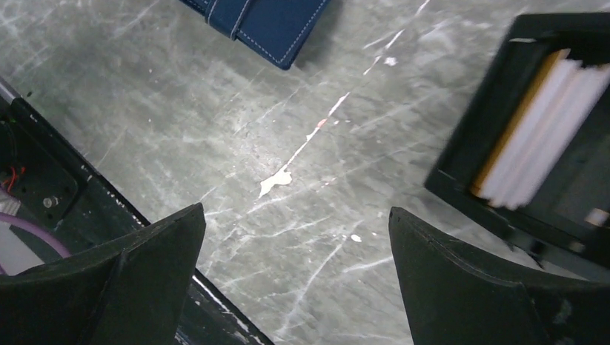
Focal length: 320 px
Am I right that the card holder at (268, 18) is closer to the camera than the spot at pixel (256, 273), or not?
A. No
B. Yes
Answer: B. Yes
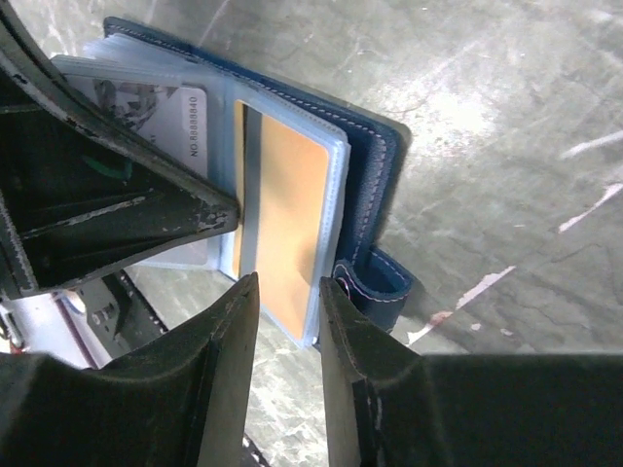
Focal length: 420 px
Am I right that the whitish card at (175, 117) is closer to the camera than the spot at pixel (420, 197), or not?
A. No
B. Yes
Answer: A. No
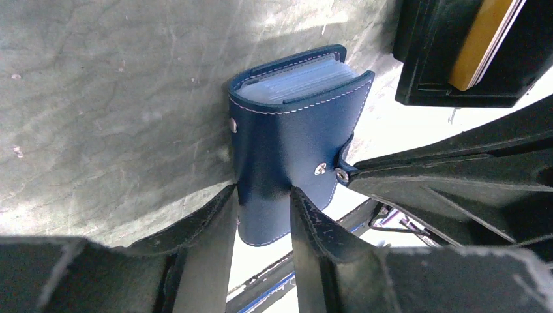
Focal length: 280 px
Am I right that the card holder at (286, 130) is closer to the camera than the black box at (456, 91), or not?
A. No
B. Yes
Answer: B. Yes
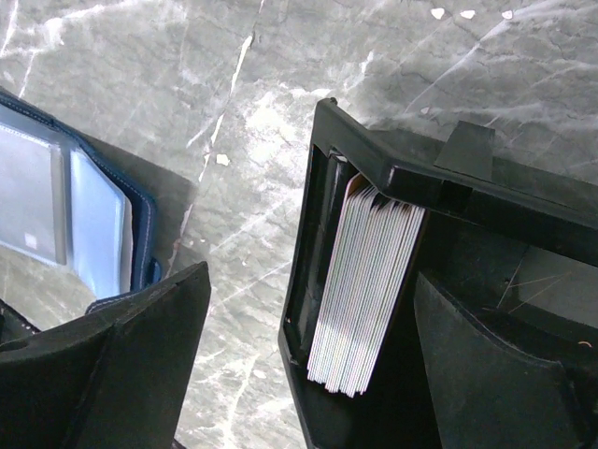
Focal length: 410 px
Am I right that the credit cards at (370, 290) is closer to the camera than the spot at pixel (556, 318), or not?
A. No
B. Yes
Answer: B. Yes
